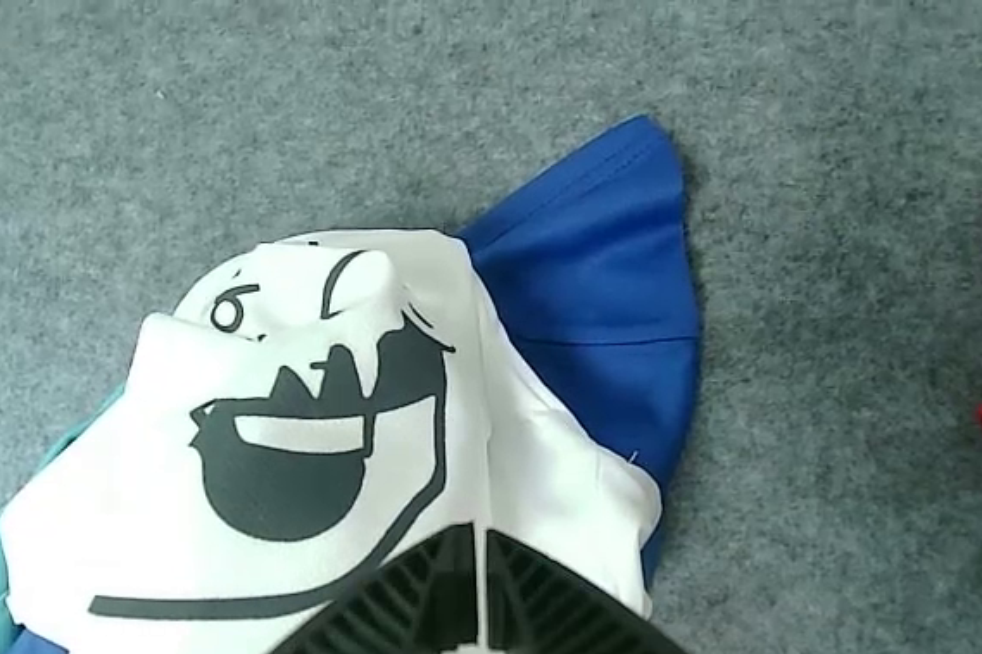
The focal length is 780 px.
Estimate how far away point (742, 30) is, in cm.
27.8
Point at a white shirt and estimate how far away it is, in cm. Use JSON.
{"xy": [318, 449], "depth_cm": 18.8}
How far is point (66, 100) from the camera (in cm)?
35.3
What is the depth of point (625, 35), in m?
0.289
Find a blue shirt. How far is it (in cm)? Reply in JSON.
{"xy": [599, 294], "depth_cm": 27.2}
